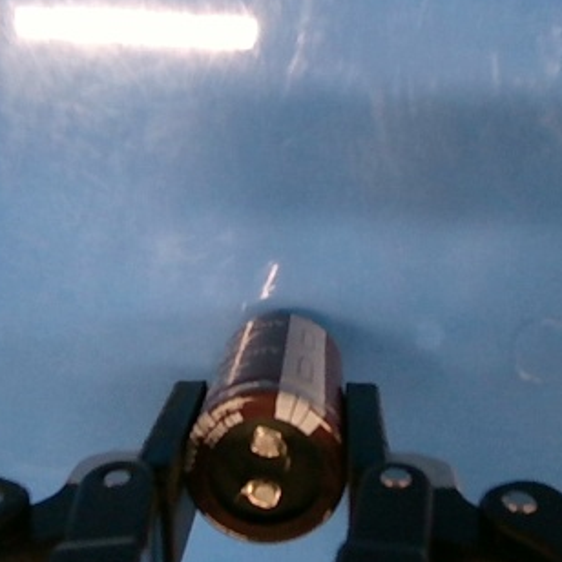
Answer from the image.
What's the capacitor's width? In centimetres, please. 2.7
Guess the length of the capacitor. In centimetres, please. 5.1
